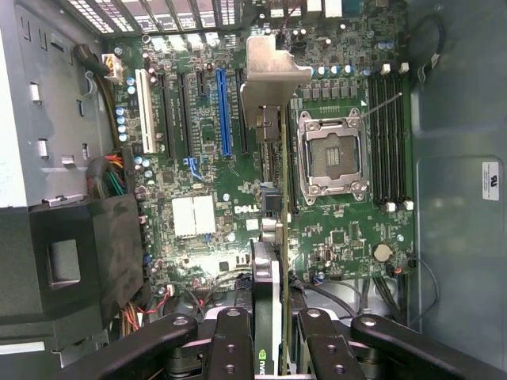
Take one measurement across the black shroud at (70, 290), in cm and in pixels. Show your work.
Physical span ≈ 9.9 cm
Edges: (68, 205), (72, 344)
Apparent span = sqrt((72 - 68)^2 + (344 - 205)^2) = 139 px
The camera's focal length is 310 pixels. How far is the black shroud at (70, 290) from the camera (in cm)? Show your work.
Depth = focal length * physical span / apparent span = 310 * 9.9 / 139 = 22.1 cm
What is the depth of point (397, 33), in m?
0.34
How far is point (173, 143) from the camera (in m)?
0.34
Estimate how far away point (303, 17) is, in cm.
32.0
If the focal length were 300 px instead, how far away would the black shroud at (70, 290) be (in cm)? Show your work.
Depth = focal length * physical span / apparent span = 300 * 9.9 / 139 = 21.4 cm
